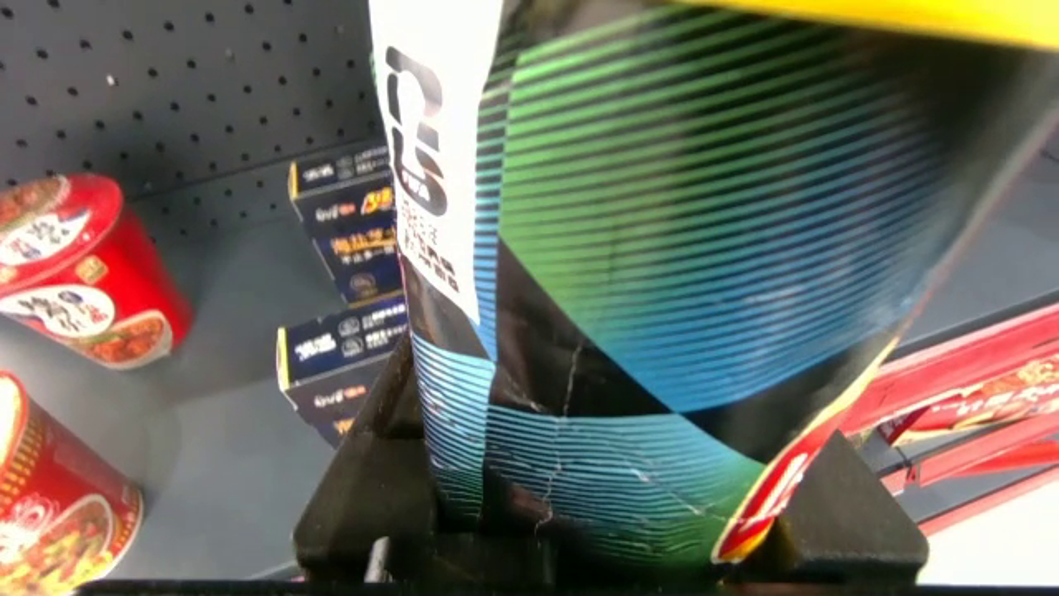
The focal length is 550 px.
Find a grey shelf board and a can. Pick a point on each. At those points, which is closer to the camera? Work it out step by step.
Grey shelf board: pixel (189, 421), depth ≈ 35.0 cm
Can: pixel (86, 287), depth ≈ 31.1 cm
Depths: 31.1 < 35.0
Closer: can
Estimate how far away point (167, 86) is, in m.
0.367
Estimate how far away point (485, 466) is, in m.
0.062
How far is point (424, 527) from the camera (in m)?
0.065
